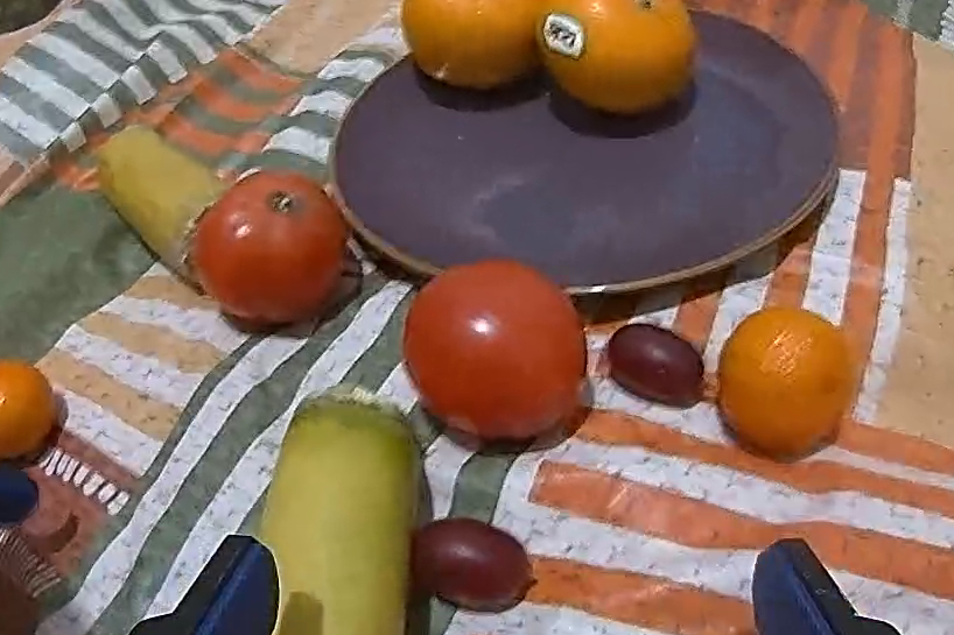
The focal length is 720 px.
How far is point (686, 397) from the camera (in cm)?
19.3
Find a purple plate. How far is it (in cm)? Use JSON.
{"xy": [591, 190], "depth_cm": 25.4}
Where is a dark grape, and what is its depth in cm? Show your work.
Pixel: (471, 563)
Edges: (472, 519), (472, 611)
Apparent size = 611 - 519 = 92 px
Real size ~ 2.2 cm
Depth = focal length * real size / apparent size = 720 * 2.2 / 92 = 17.2 cm
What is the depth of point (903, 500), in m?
0.16
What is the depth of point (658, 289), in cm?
21.5
